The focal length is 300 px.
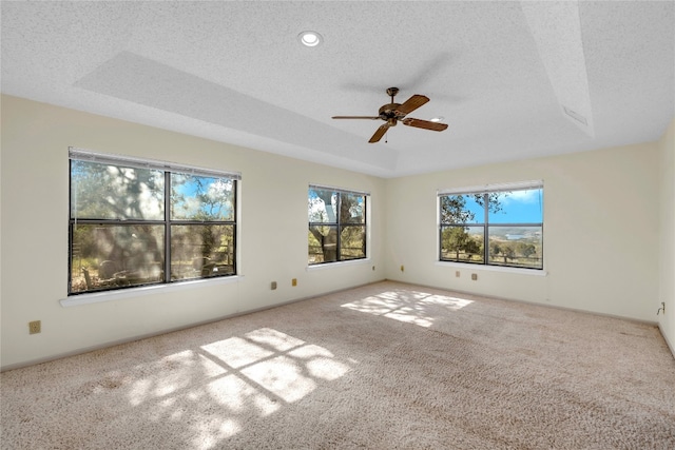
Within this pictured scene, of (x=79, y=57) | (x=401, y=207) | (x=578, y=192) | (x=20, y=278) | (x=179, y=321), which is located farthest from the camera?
(x=401, y=207)

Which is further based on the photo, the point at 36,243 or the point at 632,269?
the point at 632,269

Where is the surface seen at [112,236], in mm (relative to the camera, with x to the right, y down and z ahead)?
(-2329, 120, 3104)

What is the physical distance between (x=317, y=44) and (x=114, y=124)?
7.53 ft

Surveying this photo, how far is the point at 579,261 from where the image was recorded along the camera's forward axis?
13.9 ft

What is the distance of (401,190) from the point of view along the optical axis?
630cm

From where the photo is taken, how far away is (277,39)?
7.14ft

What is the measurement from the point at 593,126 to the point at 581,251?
6.07ft

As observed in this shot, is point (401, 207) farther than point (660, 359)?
Yes

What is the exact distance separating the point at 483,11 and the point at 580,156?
3.48 metres

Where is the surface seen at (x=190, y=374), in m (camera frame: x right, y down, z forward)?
(-1.21, 1.23, 2.46)

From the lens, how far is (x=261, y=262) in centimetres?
432

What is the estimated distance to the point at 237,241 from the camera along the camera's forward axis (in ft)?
13.4

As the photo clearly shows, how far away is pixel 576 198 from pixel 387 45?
3740mm

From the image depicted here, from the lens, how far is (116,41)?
205 centimetres

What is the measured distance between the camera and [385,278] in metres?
6.59

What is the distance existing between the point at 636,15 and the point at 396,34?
4.22ft

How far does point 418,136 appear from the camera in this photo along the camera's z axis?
4531 millimetres

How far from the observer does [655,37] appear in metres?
1.71

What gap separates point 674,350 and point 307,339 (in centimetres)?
352

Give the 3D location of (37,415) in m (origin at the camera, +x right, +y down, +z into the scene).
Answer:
(-1.93, 1.23, 1.93)

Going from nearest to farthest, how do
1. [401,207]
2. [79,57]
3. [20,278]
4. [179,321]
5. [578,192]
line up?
[79,57] < [20,278] < [179,321] < [578,192] < [401,207]

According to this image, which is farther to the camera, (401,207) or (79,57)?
(401,207)
